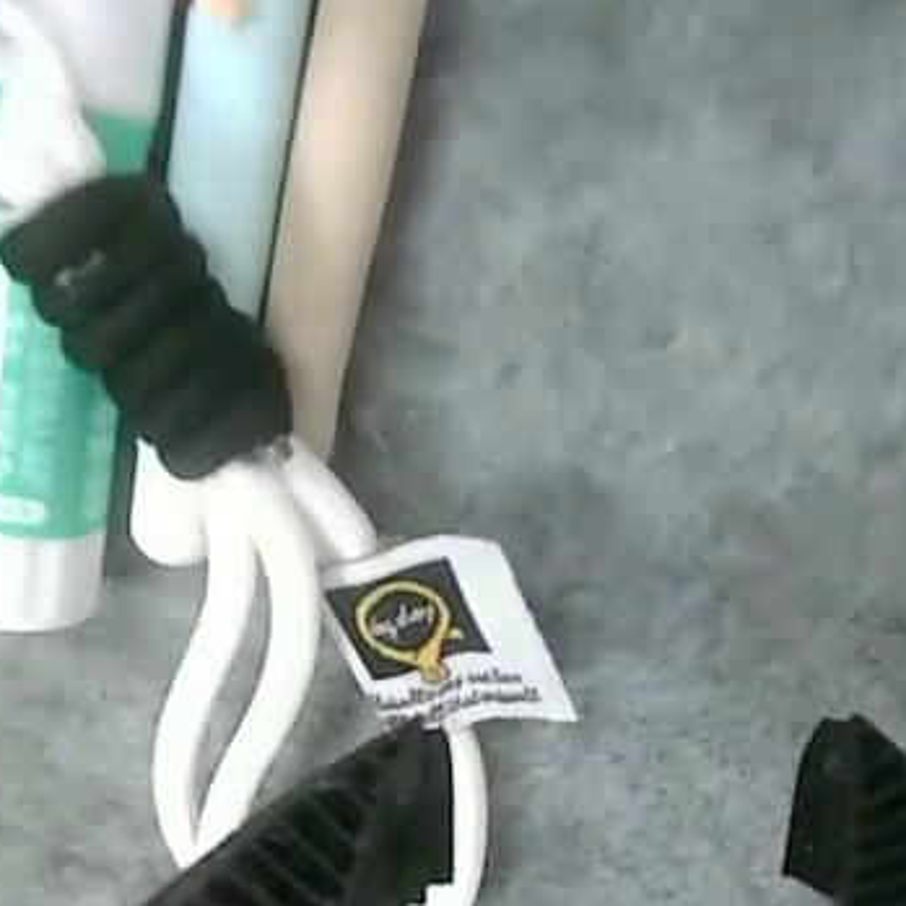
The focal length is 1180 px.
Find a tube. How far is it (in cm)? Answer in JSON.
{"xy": [27, 437], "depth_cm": 13.3}
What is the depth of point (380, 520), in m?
0.146
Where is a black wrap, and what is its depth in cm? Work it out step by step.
Pixel: (149, 318)
Opposite edges: (92, 373), (219, 286)
Size in pixels = sqrt((219 - 92)^2 + (373 - 286)^2) = 154 px
Actual size ≈ 1.5 cm
Distance from the camera = focal length * actual size / size in pixels = 1180 * 1.5 / 154 = 11.5 cm
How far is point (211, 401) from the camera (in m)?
0.120
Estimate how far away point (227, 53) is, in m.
0.119
